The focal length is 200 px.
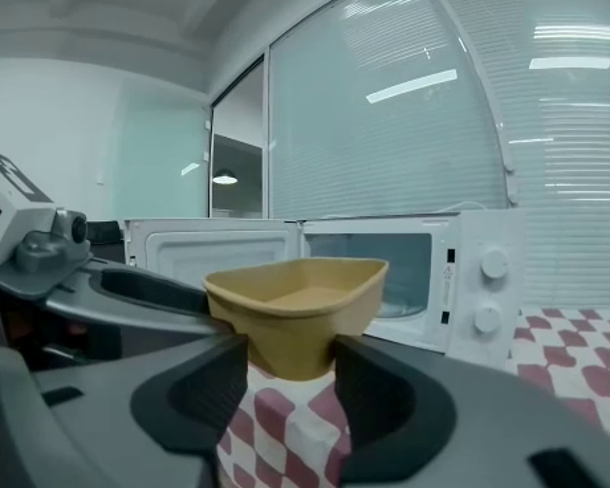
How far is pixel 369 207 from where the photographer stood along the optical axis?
757 millimetres

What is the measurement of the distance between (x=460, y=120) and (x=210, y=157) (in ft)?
6.144

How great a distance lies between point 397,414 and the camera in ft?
0.190

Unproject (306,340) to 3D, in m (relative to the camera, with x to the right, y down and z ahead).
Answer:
(0.002, 0.053, 0.105)

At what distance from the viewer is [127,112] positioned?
1.109 metres

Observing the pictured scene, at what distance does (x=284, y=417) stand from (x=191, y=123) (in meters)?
2.155

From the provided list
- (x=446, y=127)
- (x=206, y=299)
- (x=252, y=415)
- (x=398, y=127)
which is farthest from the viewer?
(x=398, y=127)

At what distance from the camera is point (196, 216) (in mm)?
1611

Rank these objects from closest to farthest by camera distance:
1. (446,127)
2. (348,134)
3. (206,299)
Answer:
(206,299), (446,127), (348,134)

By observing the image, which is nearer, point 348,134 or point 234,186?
point 348,134

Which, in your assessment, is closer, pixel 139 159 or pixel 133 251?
pixel 133 251

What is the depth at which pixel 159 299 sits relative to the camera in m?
0.133

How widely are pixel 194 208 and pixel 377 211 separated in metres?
1.519

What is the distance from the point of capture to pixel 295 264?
229 millimetres

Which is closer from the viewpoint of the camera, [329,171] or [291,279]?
[291,279]

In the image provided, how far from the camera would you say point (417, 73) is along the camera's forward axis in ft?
1.867

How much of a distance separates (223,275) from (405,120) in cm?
80.3

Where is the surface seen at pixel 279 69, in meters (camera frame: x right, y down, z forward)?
(-0.144, -1.106, 1.018)

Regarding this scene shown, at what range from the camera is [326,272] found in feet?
0.733

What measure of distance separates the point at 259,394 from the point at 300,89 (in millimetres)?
1258

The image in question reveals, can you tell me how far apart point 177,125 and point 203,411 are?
2.100m

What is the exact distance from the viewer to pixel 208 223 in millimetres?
322

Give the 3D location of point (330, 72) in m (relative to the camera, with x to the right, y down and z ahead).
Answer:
(0.141, -0.836, 0.798)
